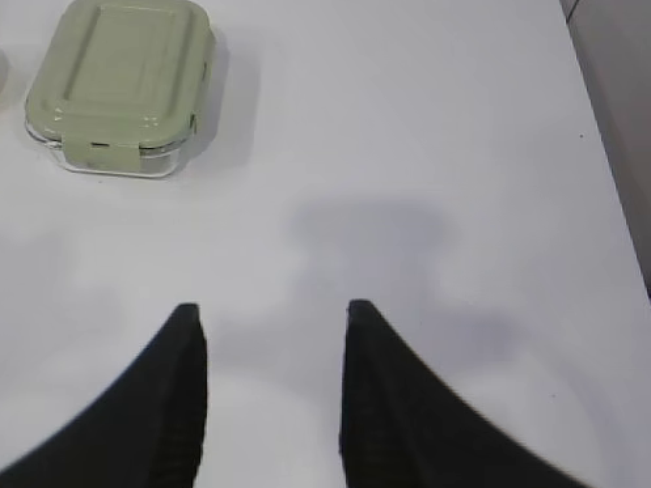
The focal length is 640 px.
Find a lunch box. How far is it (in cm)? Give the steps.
Position in the image: (121, 79)
Endpoints: (38, 73), (204, 95)
Size in the image = √((204 − 38)² + (95 − 73)²) = 167 px
True size ≈ 10.7 cm
Depth = focal length × true size / size in the image = 640 × 10.7 / 167 = 41.0 cm
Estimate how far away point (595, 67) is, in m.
0.613
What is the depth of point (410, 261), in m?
0.409
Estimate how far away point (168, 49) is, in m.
0.431
